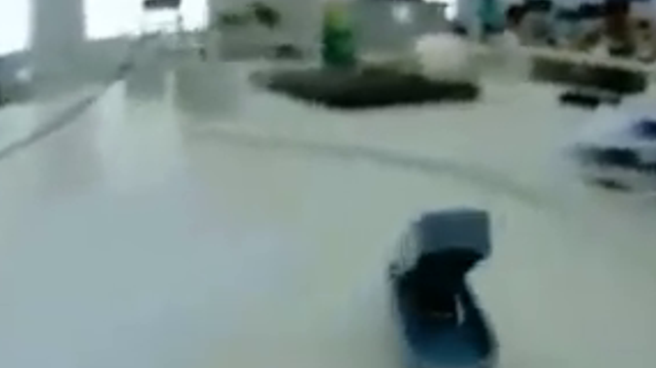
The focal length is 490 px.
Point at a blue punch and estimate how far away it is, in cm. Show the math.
Location: (447, 336)
Endpoints: (397, 317), (482, 313)
Apparent size = √((482 - 397)² + (317 - 313)²) = 85 px
Physical size ≈ 2.6 cm
Depth = focal length · physical size / apparent size = 490 · 2.6 / 85 = 15.0 cm
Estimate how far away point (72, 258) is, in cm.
22.0
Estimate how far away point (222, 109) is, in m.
0.625
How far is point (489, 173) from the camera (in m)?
0.357
